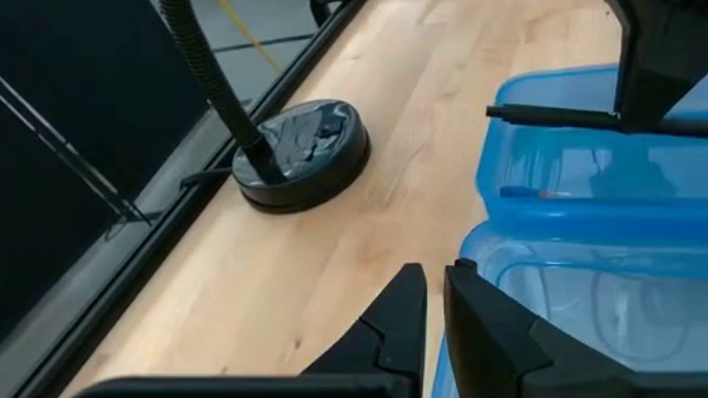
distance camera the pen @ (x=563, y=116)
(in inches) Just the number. 9.9
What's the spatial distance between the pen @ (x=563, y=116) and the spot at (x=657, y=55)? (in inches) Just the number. 2.2
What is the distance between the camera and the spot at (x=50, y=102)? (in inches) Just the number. 78.9
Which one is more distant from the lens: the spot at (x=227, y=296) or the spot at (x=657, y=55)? spot at (x=227, y=296)
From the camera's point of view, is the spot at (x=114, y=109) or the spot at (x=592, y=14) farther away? spot at (x=114, y=109)
